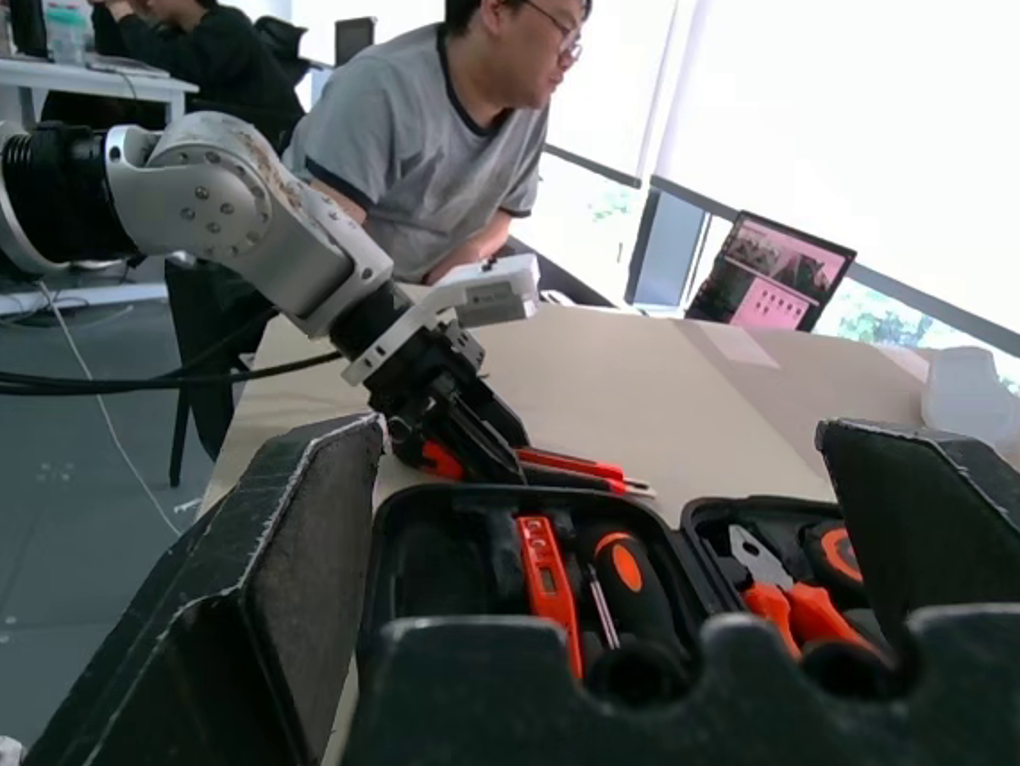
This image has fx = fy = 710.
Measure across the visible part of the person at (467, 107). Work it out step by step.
True span ≈ 28.8 cm
Edge pixels: (398, 36), (538, 179)
Apparent span = √((538 - 398)² + (179 - 36)²) = 200 px
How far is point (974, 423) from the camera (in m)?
0.629
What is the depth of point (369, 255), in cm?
35.7
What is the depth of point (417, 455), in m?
0.375
